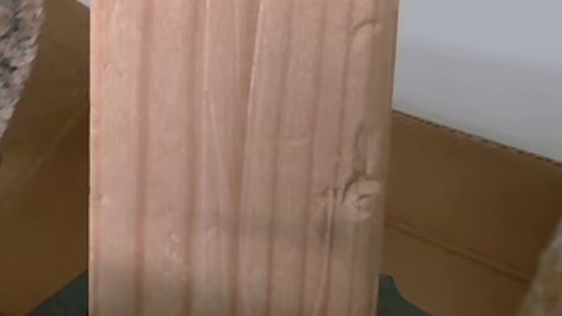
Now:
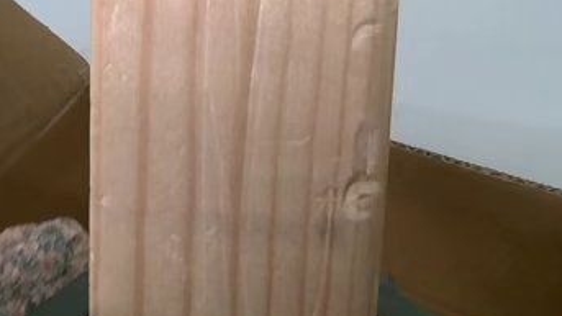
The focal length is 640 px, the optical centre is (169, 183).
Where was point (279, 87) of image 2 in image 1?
moved
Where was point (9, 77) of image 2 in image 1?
[55, 45]
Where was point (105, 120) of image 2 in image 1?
moved
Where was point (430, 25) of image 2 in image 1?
out of view
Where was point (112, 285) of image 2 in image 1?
moved
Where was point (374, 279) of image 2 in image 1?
on the gripper
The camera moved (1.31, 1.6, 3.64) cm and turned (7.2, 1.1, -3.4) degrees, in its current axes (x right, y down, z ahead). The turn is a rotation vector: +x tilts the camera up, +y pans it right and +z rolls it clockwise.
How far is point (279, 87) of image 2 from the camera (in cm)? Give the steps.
Match in image 1: it moved, so can't triangulate
Depth ≈ 7.6 cm
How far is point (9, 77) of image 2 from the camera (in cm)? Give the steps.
Match in image 1: (55, 45)
Lens distortion: small
Without the rotation = (55, 45) rotated by (-7.2, -1.1, 3.4) degrees = (51, 120)
Parallax in y = 120 - 77 = 43 px
Pixels from centre = 120 - 183 = -63 px
Depth = (focal length · move down - pixels from centre · move ahead) / parallax = (640 · 1.6 - (-63) · 3.64) / 43 = (1024 - (-229.32)) / 43 = 1253.32 / 43 = 29.1 cm
